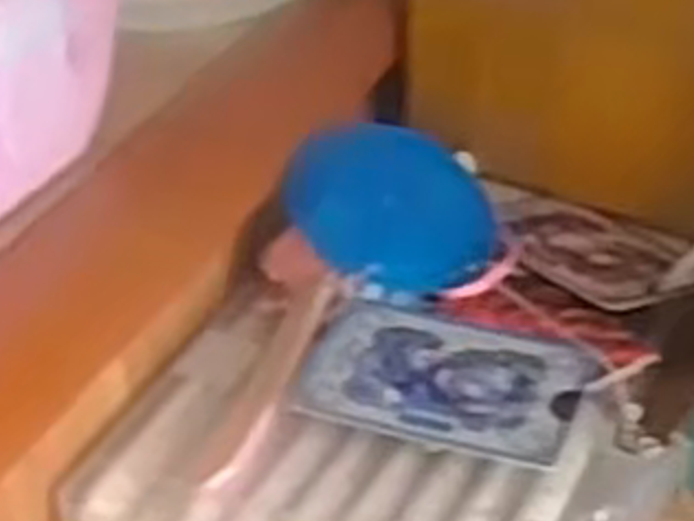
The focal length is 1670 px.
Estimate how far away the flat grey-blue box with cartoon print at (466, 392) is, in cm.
54.7
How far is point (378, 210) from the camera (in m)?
0.600
